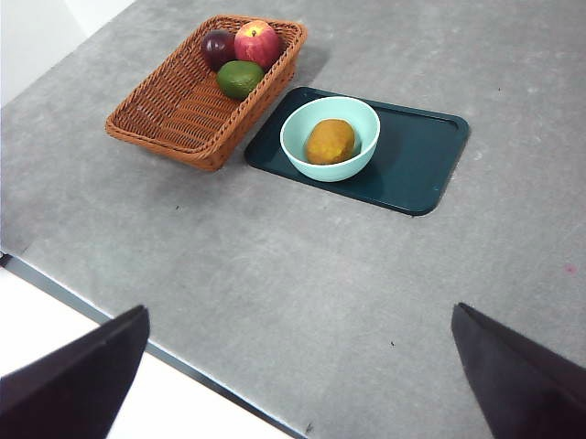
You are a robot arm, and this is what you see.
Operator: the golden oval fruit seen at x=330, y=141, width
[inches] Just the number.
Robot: 2.3
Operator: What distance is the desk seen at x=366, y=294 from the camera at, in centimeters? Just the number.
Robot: 42.7
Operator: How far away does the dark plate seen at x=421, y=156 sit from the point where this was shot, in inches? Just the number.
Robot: 20.3
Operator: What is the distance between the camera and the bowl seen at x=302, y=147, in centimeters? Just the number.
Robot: 52.5
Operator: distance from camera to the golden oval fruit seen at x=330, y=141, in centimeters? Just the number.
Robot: 49.3
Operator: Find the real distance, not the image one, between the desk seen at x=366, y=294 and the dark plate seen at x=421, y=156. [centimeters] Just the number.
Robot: 19.7
